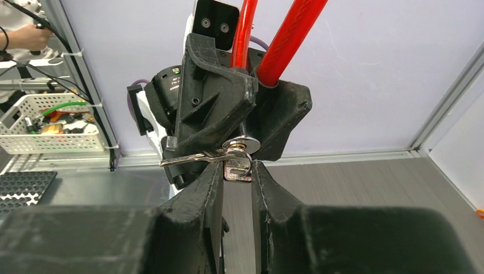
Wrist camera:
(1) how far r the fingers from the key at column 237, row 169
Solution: Approximately 0.4 cm.
